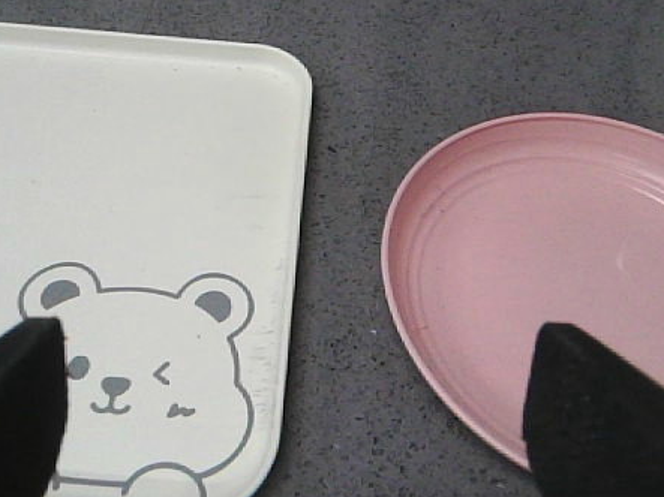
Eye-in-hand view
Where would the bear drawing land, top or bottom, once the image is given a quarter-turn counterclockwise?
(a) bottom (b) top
a
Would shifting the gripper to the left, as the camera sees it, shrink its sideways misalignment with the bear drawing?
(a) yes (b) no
a
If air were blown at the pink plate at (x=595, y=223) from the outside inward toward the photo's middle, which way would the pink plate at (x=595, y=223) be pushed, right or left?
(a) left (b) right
a
